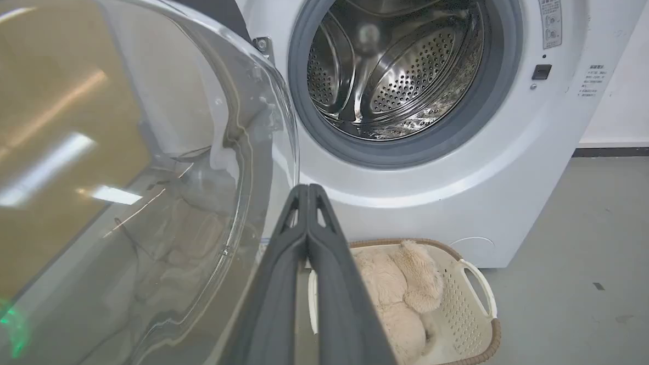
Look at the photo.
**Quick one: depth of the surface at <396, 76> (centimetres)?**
74.9 centimetres

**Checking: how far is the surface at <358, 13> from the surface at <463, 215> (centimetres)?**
54.5 centimetres

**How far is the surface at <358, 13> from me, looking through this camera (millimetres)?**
670 millimetres

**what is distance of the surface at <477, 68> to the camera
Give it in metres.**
0.429 metres

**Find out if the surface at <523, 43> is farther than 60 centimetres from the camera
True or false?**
False

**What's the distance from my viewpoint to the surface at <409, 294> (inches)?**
19.7 inches

